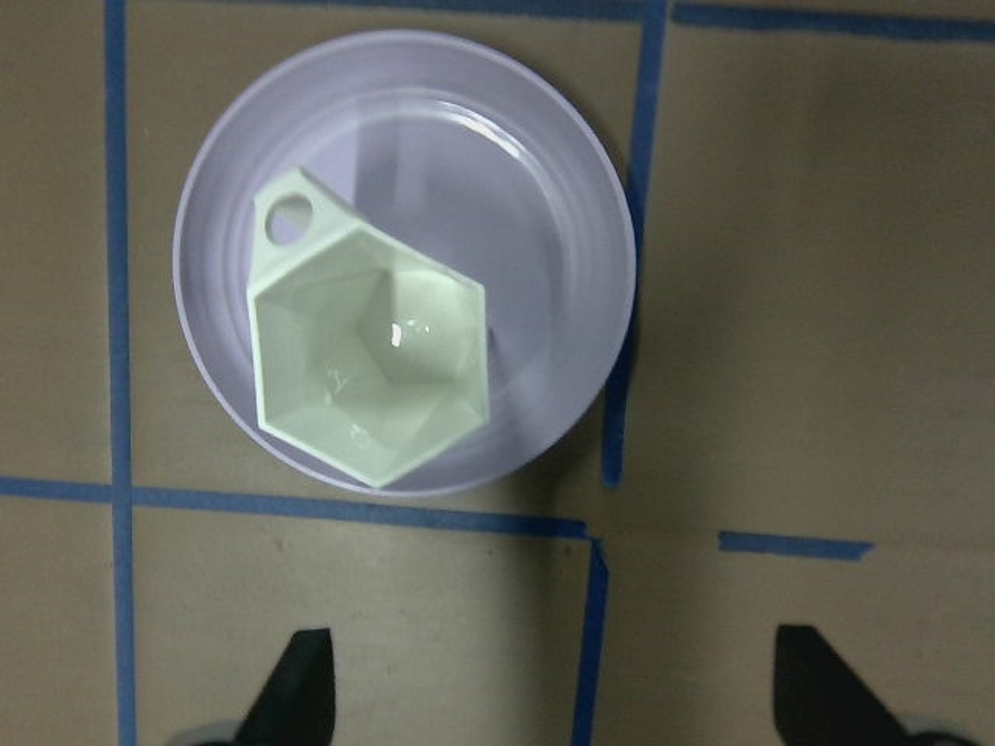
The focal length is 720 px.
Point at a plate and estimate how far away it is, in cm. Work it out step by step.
Location: (460, 154)
Edges: (404, 31), (404, 495)
Span in pixels = 495 - 31 = 464 px
True span: about 19.6 cm
Distance from the camera = focal length * true span / span in pixels = 720 * 19.6 / 464 = 30.4 cm
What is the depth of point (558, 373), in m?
0.32
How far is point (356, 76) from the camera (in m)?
0.30
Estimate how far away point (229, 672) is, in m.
0.37
